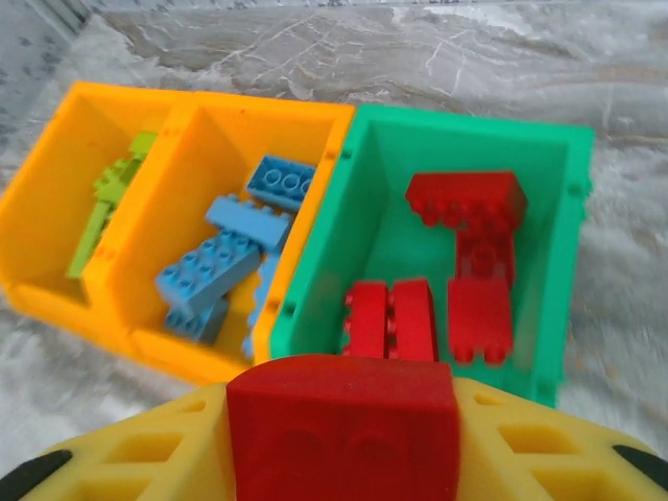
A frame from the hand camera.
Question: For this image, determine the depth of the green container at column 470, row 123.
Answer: The depth is 8.2 inches.

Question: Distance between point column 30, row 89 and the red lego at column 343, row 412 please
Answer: The distance is about 25.5 inches.

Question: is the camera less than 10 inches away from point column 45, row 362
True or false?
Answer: False.

